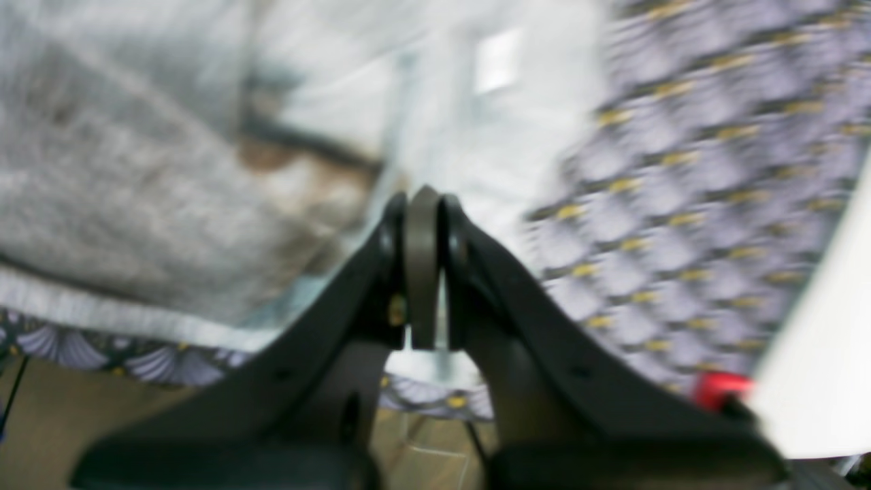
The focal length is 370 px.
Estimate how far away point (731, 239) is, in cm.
17.5
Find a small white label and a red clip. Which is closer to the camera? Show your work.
Small white label: at (497, 62), depth: about 13.0 cm
Red clip: at (721, 385), depth: about 20.3 cm
Depths: 13.0 < 20.3
Closer to the camera: small white label
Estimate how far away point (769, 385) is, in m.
0.212
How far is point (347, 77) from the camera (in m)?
0.122
